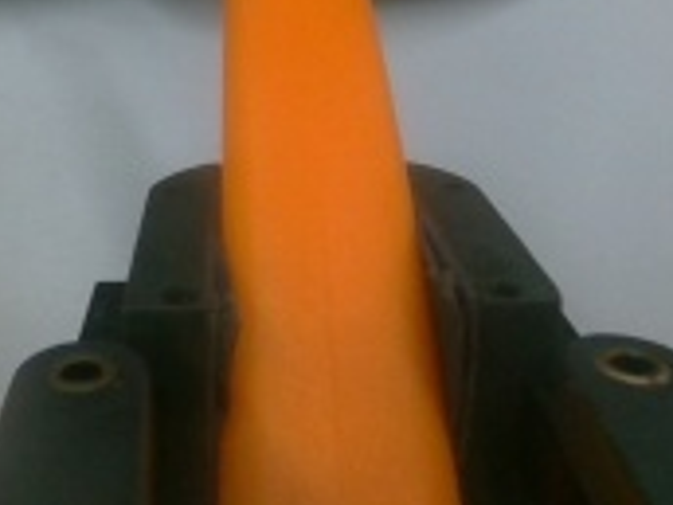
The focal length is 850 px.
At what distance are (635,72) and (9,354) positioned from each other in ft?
0.683

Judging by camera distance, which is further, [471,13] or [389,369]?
[471,13]

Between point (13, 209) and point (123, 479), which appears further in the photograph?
point (13, 209)

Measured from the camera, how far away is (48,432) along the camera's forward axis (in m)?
0.061

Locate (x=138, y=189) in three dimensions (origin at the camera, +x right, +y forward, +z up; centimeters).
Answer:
(-5.7, 24.1, 1.8)

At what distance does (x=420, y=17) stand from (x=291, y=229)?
0.231 meters

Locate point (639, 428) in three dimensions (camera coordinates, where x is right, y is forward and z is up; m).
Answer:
(0.021, 0.065, -0.012)

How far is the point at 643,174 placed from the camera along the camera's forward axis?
24.7 cm

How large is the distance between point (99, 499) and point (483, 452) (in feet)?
0.125

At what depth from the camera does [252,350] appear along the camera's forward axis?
0.270 ft

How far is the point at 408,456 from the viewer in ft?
0.253

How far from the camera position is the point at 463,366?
7.9 cm

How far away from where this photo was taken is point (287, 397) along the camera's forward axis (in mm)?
79

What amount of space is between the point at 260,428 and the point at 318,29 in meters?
0.044

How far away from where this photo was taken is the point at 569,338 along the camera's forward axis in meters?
0.077

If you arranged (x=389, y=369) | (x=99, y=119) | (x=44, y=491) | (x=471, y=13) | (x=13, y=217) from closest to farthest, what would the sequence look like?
1. (x=44, y=491)
2. (x=389, y=369)
3. (x=13, y=217)
4. (x=99, y=119)
5. (x=471, y=13)

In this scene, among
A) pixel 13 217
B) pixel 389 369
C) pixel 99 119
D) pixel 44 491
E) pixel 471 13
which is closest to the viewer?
pixel 44 491

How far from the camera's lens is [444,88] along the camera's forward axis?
27.4 cm

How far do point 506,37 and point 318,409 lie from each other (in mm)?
239

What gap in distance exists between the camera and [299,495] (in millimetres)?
75

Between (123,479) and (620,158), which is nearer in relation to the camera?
(123,479)

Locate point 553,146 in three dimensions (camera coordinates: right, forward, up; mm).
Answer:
(62, 256, 31)
